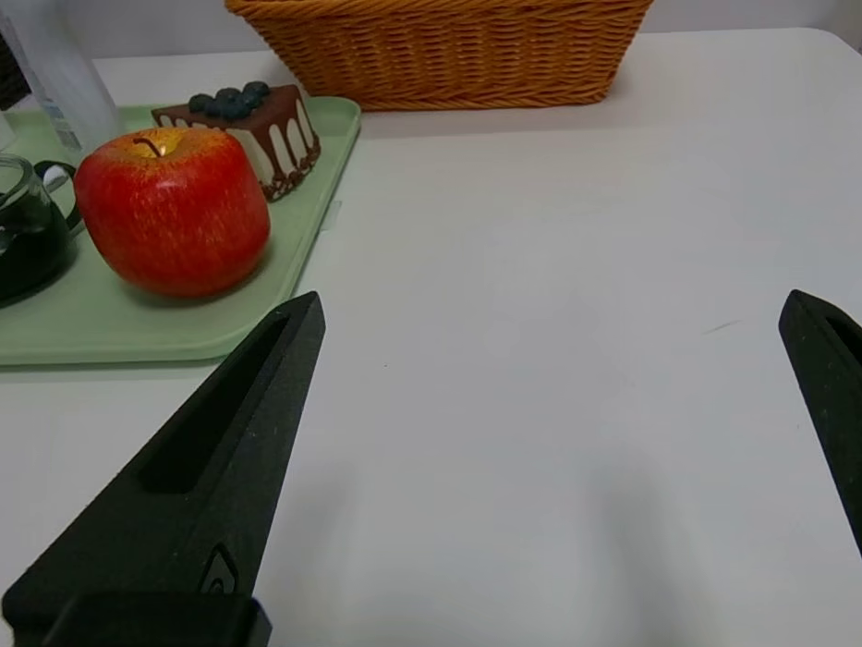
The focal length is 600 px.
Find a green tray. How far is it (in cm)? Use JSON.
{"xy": [89, 320], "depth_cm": 28.2}
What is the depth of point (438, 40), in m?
0.40
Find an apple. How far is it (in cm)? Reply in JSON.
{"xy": [166, 186], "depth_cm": 24.5}
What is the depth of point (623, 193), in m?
0.35
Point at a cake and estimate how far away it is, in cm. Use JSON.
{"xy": [261, 114], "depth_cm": 33.9}
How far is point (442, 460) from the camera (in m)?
0.21
